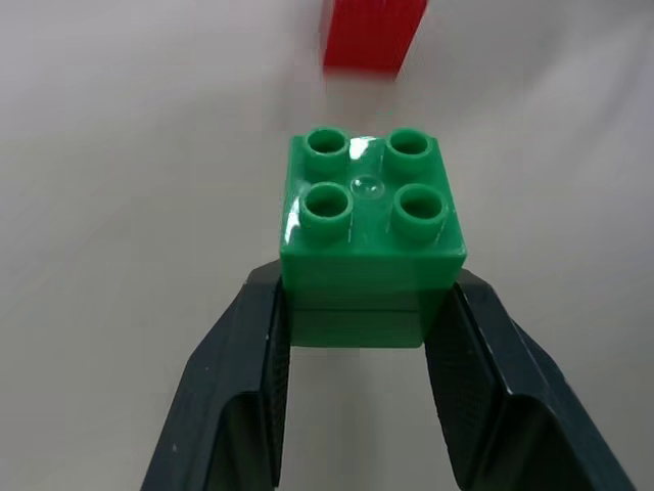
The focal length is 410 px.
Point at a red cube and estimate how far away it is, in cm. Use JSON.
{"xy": [369, 35], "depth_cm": 16.1}
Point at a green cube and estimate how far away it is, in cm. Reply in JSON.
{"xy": [373, 248], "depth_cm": 7.3}
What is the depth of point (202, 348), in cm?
6.5
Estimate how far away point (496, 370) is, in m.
0.06
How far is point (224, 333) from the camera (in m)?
0.07
